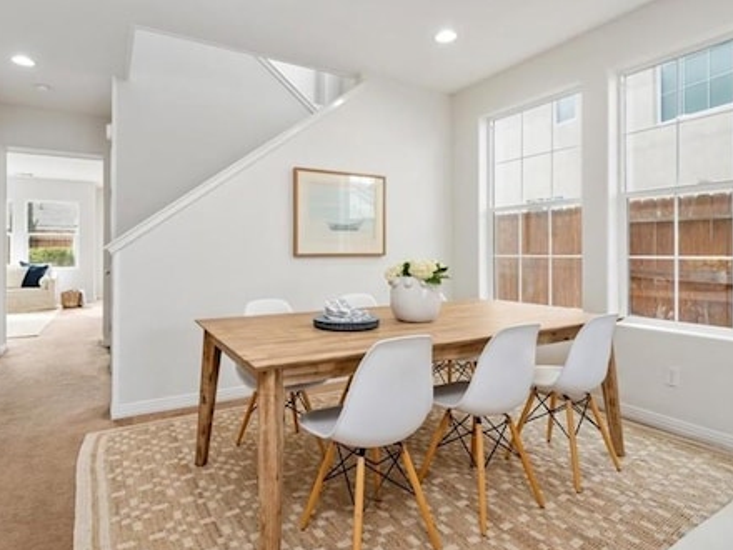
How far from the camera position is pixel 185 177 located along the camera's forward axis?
413 cm

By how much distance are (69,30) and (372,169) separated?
2559mm

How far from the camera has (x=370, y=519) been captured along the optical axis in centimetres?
190

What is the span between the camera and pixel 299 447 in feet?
8.30

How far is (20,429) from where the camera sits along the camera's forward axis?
2.72m

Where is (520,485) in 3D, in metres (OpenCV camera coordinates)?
(0.72, 0.98, 2.21)

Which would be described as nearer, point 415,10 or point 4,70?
point 415,10

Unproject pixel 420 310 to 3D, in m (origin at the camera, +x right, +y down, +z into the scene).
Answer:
(0.27, 0.18, 2.32)

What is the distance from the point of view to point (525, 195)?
3955mm

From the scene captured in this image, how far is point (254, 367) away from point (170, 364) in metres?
2.03

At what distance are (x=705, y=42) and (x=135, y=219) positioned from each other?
4468 millimetres

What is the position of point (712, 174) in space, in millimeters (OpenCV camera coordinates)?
(2063, -617, 2773)

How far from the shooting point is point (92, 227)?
9.35 meters

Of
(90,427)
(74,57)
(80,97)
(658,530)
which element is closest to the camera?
(658,530)

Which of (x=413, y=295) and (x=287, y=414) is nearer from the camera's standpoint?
(x=413, y=295)

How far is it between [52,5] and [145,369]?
8.10ft

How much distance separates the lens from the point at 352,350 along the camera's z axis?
168cm

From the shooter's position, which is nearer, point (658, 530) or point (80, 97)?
point (658, 530)

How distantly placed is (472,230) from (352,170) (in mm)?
1325

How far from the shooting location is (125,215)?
392 cm

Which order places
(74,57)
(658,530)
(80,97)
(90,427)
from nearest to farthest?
1. (658,530)
2. (90,427)
3. (74,57)
4. (80,97)

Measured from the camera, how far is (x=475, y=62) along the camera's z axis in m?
3.73

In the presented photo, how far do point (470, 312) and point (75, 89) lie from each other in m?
4.19
